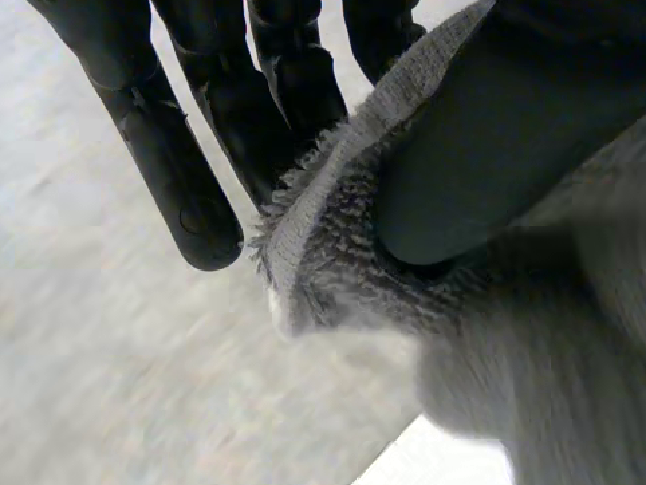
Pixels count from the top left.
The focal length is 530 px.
From the viewpoint of this photo, the spot at pixel (67, 440) is 56.3 cm away.
Measured from the camera, the spot at pixel (146, 344) is 59.5 cm away.
The estimated depth of the spot at pixel (434, 16) from the camera is 75.4 cm.
The camera sees the spot at pixel (333, 371) at a depth of 64.4 cm.
The z-distance from the camera to the spot at pixel (186, 381) is 60.0 cm.
The spot at pixel (77, 204) has a depth from the camera of 59.7 cm.
The spot at pixel (8, 102) has a depth from the camera of 59.4 cm.
